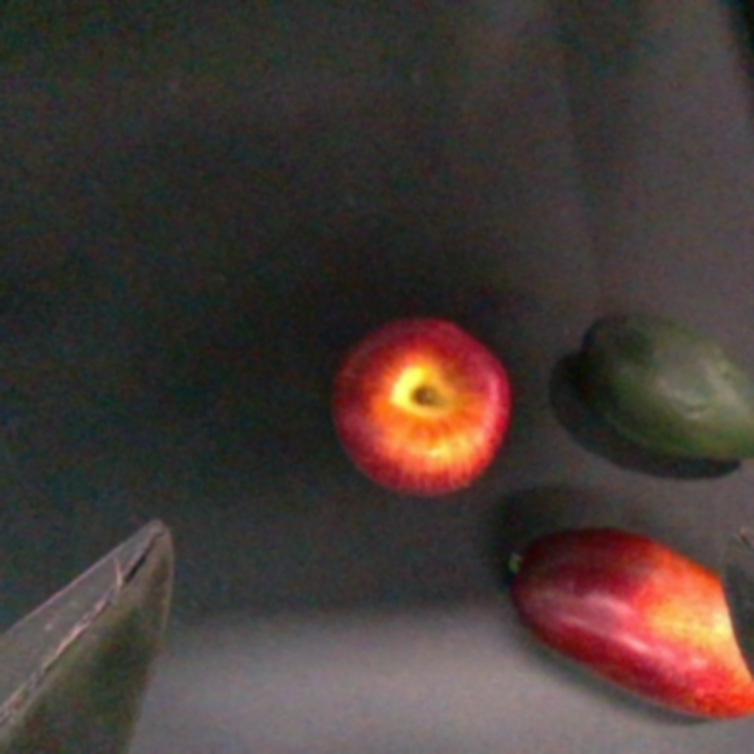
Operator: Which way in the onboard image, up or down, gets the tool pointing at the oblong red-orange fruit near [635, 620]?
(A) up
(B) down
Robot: (B) down
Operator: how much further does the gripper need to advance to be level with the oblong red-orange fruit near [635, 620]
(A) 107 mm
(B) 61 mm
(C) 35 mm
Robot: (A) 107 mm
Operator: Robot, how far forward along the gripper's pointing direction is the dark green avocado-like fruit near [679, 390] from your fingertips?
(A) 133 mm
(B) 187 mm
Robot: (B) 187 mm
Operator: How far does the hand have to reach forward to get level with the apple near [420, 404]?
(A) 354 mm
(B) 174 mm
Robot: (B) 174 mm
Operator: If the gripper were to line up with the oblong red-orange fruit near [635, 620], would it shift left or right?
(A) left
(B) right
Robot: (B) right
